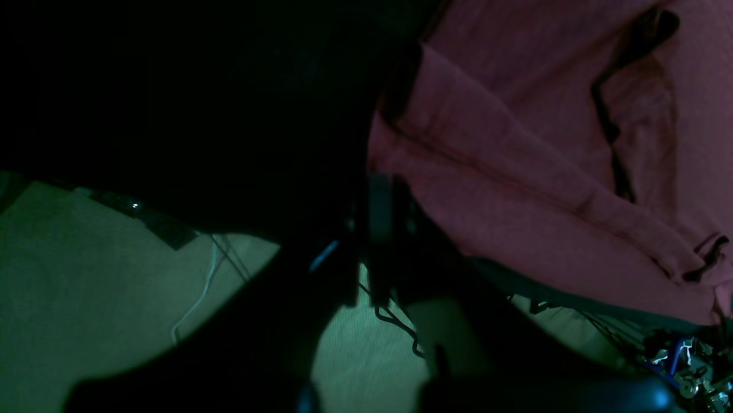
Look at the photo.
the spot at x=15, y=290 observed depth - 59 cm
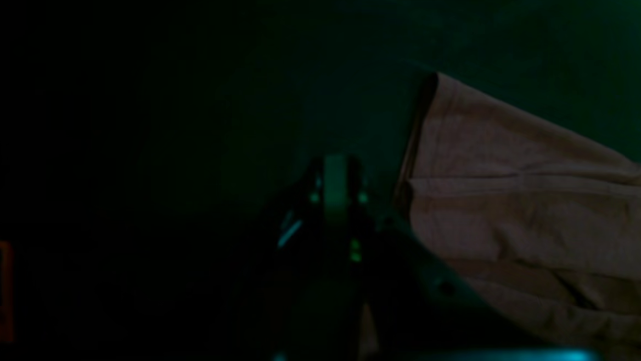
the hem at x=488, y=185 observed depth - 22 cm
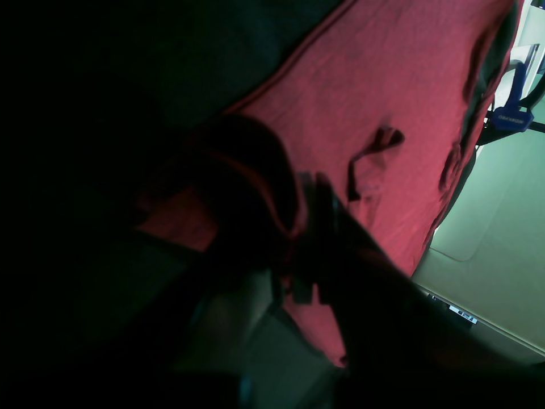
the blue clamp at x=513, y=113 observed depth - 47 cm
